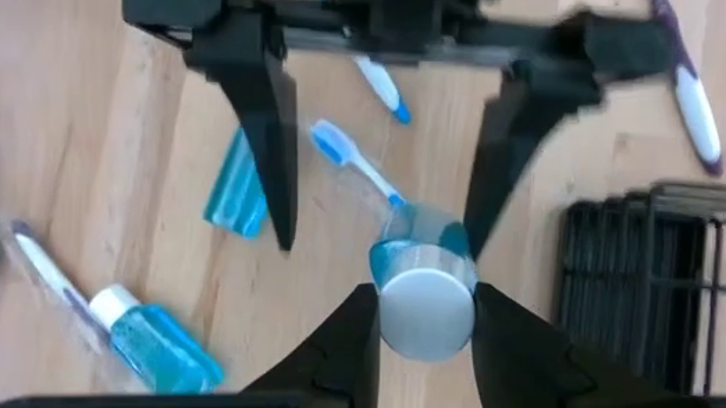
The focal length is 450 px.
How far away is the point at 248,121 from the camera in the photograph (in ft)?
0.530

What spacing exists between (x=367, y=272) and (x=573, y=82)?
16.9 cm

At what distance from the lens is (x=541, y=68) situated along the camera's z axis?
0.154 metres

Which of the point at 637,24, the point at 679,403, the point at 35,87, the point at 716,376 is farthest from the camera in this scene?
the point at 35,87

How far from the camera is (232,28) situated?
0.148 meters

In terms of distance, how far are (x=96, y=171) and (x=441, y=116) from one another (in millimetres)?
228

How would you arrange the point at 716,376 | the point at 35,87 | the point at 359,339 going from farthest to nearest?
the point at 35,87
the point at 716,376
the point at 359,339

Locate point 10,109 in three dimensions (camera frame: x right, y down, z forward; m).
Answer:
(-0.236, -0.063, 0.310)

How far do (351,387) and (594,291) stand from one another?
0.240 metres

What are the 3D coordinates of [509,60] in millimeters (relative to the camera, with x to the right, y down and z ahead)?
(55, -53, 167)

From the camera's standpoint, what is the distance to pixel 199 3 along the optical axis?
0.142 m

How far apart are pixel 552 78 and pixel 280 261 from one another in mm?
194

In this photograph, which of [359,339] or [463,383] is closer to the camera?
[359,339]

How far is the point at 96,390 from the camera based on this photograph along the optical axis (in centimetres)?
28.4

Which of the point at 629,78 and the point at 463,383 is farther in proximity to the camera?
the point at 463,383

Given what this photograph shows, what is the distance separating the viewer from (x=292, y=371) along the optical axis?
0.207 ft

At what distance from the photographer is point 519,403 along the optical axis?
0.070 metres

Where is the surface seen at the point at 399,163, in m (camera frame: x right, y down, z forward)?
(0.024, -0.025, 0.286)

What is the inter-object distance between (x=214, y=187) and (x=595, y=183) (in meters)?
0.236

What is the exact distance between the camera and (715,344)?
0.258 meters

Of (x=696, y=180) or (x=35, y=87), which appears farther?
(x=35, y=87)

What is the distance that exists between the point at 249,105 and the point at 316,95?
0.143 m

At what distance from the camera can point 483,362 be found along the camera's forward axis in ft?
0.285
